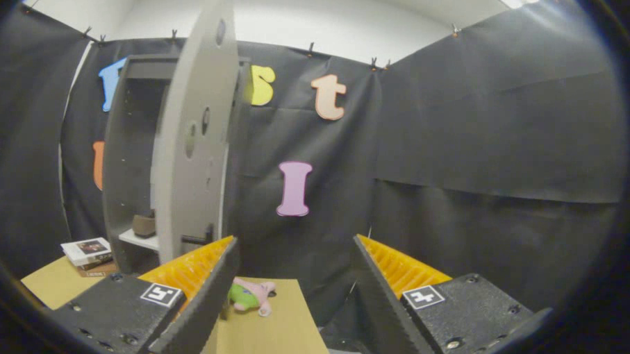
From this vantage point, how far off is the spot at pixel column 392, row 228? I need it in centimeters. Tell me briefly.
I'd estimate 98.5cm.
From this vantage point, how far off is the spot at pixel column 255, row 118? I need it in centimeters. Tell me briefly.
I'd estimate 95.4cm.
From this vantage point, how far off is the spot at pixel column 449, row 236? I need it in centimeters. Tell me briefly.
I'd estimate 71.7cm.
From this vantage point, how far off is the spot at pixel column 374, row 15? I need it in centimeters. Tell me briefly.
I'd estimate 104.4cm.
